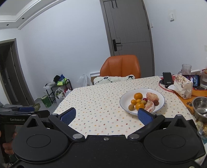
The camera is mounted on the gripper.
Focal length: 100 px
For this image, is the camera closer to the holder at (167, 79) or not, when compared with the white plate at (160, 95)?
no
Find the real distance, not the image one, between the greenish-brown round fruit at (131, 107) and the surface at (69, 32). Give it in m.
1.93
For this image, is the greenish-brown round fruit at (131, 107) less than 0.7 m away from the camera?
yes
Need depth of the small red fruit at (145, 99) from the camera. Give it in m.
0.41
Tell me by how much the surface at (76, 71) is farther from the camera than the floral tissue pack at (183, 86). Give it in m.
1.63
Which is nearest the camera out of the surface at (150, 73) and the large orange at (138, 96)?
large orange at (138, 96)
